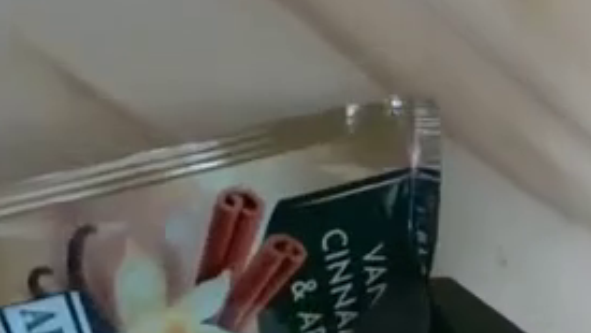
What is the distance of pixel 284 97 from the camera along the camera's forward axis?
101 millimetres

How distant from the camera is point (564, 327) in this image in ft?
0.402

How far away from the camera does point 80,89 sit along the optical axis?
9.8 centimetres

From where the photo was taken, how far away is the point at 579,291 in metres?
0.120

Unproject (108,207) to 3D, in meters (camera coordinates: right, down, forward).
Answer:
(-0.026, 0.006, 0.101)

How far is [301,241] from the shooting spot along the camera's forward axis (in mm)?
104

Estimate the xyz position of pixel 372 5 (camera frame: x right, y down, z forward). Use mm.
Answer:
(11, -22, 98)

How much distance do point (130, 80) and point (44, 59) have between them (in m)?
0.011

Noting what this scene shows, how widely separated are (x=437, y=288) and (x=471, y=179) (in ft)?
0.065

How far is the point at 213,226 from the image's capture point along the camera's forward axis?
10.3 centimetres

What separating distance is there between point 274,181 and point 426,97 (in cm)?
2.6

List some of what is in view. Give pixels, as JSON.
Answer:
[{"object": "clear-edged sachet", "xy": [173, 306]}]

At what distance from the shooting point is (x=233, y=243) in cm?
10.3

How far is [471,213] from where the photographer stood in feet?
0.366
